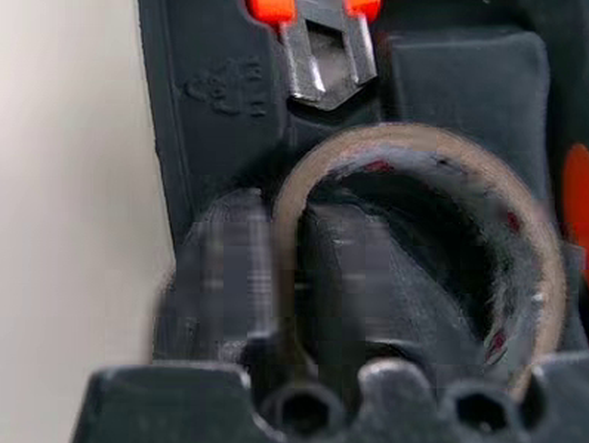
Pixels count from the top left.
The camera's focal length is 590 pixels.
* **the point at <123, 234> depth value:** 12.7 cm.
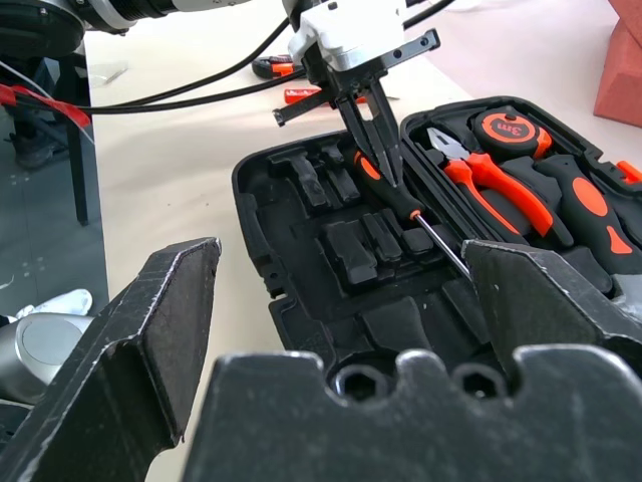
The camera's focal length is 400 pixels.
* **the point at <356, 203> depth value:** 30.7 cm.
